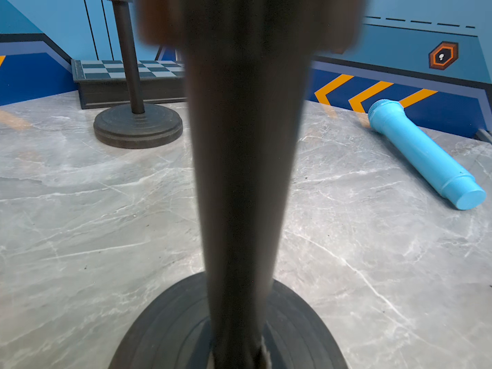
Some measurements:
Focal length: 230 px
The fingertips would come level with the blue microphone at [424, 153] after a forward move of 0.218 metres.
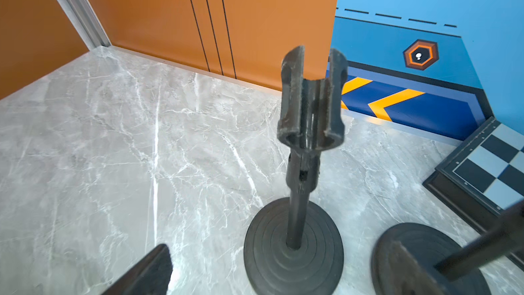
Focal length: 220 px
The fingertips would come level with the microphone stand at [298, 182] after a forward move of 0.062 metres.
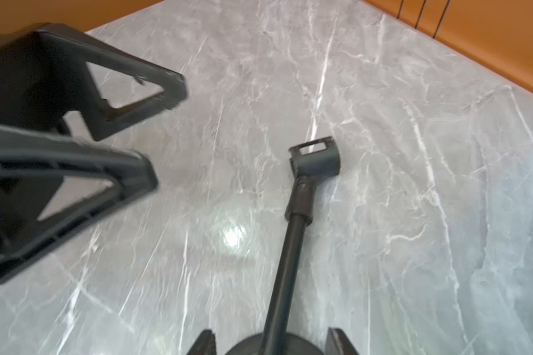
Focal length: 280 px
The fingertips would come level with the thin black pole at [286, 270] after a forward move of 0.107 metres.
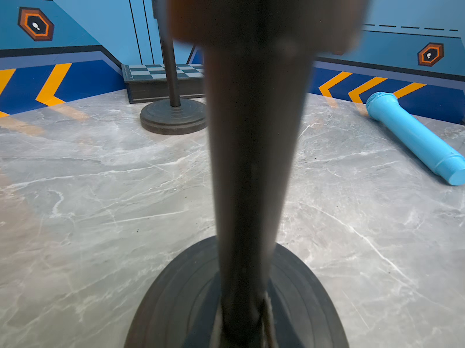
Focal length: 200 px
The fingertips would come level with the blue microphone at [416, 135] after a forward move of 0.213 metres.
